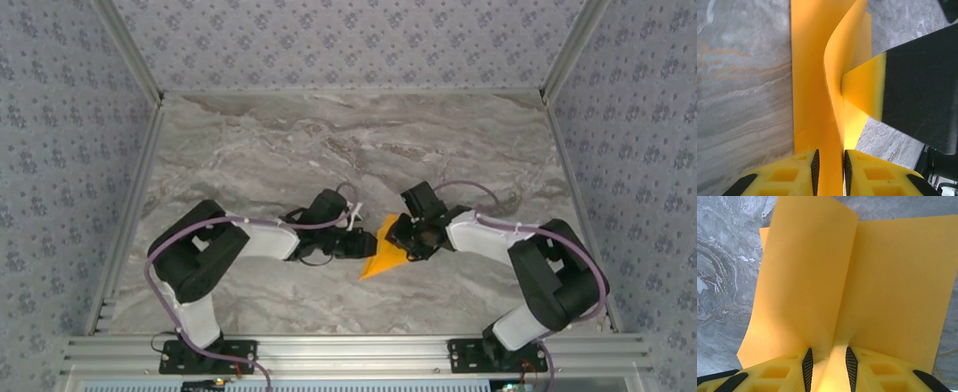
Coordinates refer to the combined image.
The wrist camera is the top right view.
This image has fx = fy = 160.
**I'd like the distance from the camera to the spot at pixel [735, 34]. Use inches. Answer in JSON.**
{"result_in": 2.9}

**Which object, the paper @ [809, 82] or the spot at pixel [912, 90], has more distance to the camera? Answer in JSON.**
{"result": "paper @ [809, 82]"}

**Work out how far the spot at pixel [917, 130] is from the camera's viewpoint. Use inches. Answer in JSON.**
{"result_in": 2.8}

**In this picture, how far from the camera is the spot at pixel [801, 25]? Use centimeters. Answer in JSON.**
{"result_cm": 9.9}

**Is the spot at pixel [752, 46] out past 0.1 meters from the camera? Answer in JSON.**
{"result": false}

